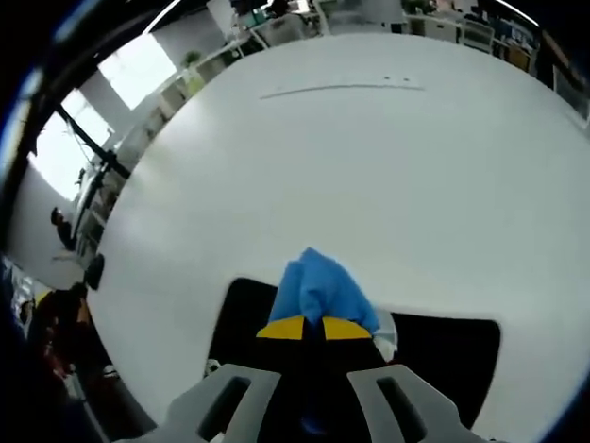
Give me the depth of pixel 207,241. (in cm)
20.5 cm
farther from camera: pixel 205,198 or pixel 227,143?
pixel 227,143
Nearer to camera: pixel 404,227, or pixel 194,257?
pixel 404,227
